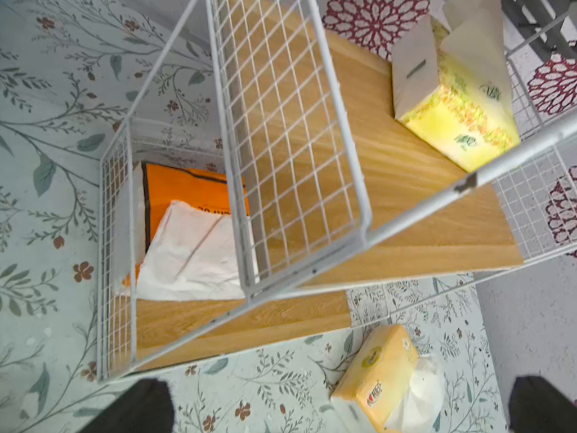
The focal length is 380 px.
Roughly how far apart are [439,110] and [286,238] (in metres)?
0.162

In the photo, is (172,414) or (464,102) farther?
(464,102)

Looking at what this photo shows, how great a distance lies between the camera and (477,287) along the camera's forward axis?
2.677ft

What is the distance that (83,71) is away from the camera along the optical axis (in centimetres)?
43.9

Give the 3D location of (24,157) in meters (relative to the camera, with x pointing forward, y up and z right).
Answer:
(0.381, 0.053, -0.231)

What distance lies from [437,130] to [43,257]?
343 mm

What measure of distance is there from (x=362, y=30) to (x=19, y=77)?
425 mm

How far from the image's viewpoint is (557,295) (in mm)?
676

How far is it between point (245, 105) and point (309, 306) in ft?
1.066

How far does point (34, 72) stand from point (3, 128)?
67mm

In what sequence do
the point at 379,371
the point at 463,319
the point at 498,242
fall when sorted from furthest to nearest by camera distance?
the point at 463,319 → the point at 379,371 → the point at 498,242

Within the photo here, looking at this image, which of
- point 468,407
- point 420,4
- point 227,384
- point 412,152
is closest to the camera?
point 412,152

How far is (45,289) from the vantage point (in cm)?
35.6

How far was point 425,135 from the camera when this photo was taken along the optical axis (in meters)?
0.288

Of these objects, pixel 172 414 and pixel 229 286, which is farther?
pixel 229 286

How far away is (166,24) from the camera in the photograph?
545 millimetres

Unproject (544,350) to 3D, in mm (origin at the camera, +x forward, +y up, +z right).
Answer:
(682, -244, 496)

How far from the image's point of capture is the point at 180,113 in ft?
1.602

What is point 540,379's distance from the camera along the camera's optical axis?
0.262 feet

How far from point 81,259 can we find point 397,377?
0.360m

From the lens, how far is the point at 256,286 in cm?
17.0

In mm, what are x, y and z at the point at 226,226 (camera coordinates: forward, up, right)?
(369, -7, -54)

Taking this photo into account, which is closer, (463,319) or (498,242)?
(498,242)
